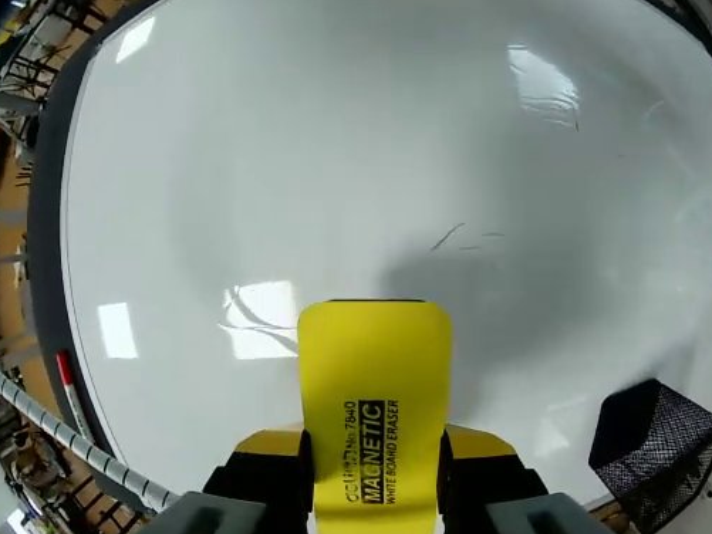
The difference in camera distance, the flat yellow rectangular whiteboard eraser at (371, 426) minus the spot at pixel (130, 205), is -9.8 cm.
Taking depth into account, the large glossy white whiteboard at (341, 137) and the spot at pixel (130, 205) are 16.7 cm apart.
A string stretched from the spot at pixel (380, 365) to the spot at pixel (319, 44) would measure 19.7 cm.
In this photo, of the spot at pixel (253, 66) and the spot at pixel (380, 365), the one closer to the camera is the spot at pixel (380, 365).
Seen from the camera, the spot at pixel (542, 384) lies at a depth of 15.5 cm.
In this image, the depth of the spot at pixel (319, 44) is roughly 15.9 cm.
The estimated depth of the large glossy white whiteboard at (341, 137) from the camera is 16.1 cm.
